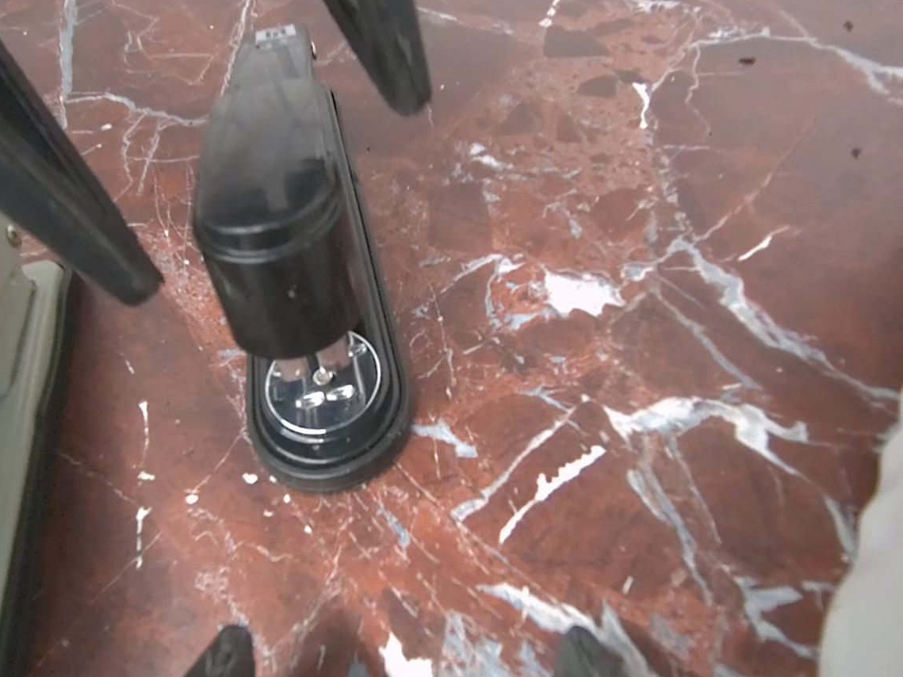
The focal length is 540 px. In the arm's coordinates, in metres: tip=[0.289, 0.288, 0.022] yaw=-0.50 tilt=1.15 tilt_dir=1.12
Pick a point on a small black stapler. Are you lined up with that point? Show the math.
Small black stapler: pixel (282, 235)
Where the gripper would land if lowered straight down: (398, 665)
Error right in the image ≈ -0.011 m
Error up in the image ≈ 0.047 m
Image right, in the arm's axes = (cos(yaw), sin(yaw)) = (cos(-0.50), sin(-0.50)) = (0.878, -0.479)
Image up, in the arm's axes = (-sin(yaw), cos(yaw)) = (0.479, 0.878)
Move = error right × image right + error up × image up = -0.011 × (0.878, -0.479) + 0.047 × (0.479, 0.878) = (0.013, 0.047) m
Goal = tip + move = (0.289, 0.288) + (0.013, 0.047) = (0.302, 0.335) m
Distance to move = √(0.013² + 0.047²) = 0.049 m
Lined up (within 0.02 m)? 0.049 ≥ 0.02, so no
